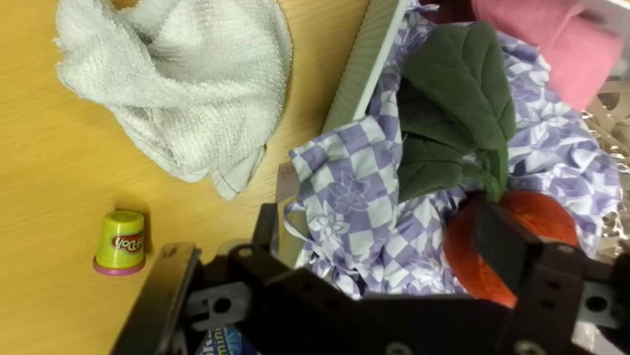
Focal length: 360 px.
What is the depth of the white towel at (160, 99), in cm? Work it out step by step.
Physical span ≈ 14.8 cm
Edges: (90, 99), (283, 99)
Span in the image = 283 - 90 = 193 px
Distance = focal length × physical span / span in the image = 360 × 14.8 / 193 = 27.6 cm
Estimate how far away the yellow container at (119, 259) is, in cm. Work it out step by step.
Physical span ≈ 6.6 cm
Edges: (119, 210), (119, 275)
Span in the image = 275 - 210 = 65 px
Distance = focal length × physical span / span in the image = 360 × 6.6 / 65 = 36.6 cm
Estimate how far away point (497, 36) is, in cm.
21.8
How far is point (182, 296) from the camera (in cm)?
9.0
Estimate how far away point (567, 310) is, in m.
0.08
